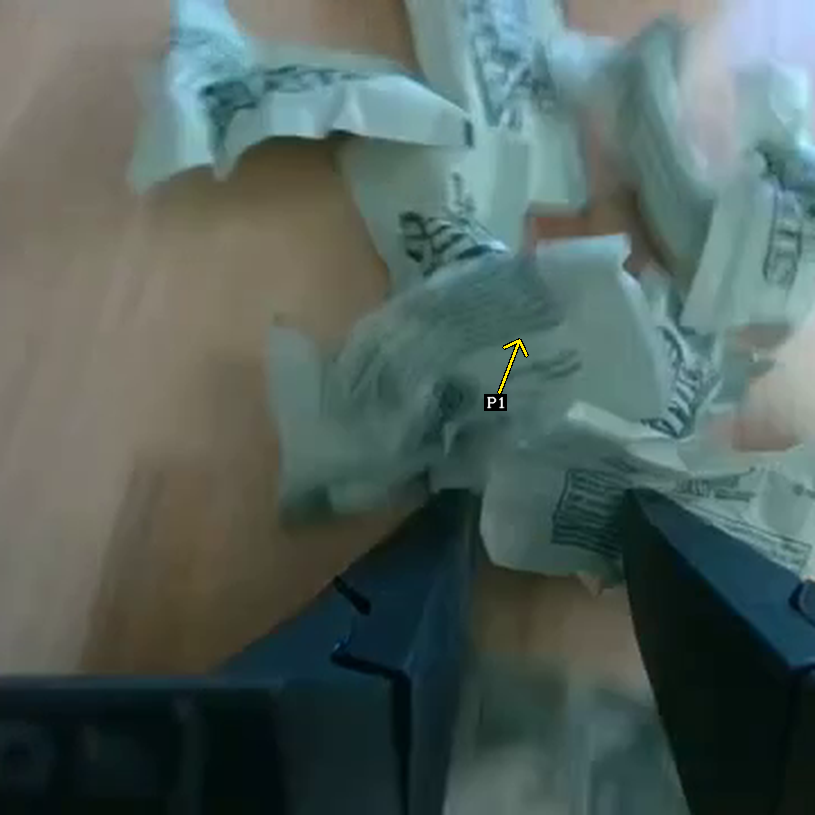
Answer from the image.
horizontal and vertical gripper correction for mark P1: left by 0.7 cm, up by 2.8 cm
